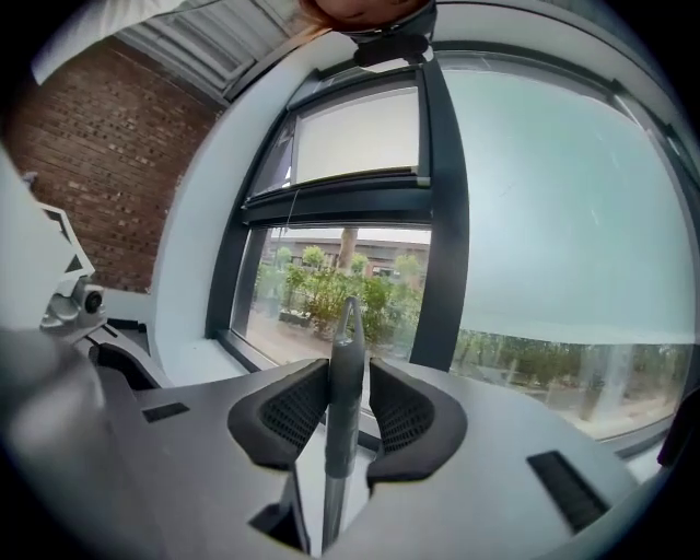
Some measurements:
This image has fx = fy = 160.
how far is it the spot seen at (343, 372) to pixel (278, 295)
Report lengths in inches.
The distance is about 25.1 inches.
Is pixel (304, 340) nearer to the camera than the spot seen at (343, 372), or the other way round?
The spot seen at (343, 372) is closer to the camera.
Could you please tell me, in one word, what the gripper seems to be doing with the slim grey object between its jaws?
Holding
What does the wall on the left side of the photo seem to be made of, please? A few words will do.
Reddish-brown bricks
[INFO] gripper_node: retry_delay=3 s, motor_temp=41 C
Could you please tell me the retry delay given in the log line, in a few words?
3 s
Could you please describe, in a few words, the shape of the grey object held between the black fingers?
Long, slim and rod-like
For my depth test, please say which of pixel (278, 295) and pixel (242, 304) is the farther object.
Pixel (242, 304) sits farther back.
